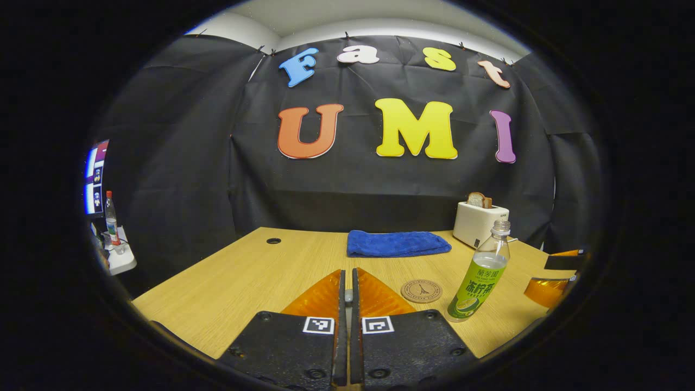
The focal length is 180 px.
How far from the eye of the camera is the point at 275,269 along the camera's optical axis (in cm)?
38.7

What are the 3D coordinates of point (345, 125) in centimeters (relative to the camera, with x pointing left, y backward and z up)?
(0.2, -67.0, 35.7)

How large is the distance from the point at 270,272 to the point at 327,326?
0.386 m

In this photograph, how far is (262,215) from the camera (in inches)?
29.72

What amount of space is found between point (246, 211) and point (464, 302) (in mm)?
904

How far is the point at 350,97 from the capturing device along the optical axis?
2.180 ft

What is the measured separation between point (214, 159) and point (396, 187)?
0.841 metres

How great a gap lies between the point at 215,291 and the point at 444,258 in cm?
59.6

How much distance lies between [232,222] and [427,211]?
92.2cm

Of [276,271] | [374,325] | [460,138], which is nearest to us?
[374,325]

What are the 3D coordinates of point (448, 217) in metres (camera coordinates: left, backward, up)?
(-0.419, -0.618, -0.082)

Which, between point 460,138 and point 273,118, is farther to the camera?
point 273,118

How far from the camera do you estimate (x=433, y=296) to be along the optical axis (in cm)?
26.1

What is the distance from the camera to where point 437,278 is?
12.95 inches

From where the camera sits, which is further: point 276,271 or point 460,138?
point 460,138

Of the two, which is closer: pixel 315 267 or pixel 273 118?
pixel 315 267

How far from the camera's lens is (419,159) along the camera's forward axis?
2.043 ft

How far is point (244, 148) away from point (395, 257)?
33.40 inches

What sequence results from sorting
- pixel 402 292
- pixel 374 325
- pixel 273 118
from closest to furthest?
pixel 374 325 < pixel 402 292 < pixel 273 118

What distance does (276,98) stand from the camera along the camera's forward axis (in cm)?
70.8

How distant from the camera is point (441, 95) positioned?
0.574 meters

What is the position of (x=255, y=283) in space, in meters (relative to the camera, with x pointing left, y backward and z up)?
(0.206, -0.312, -0.215)

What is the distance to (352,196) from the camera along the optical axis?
667 millimetres
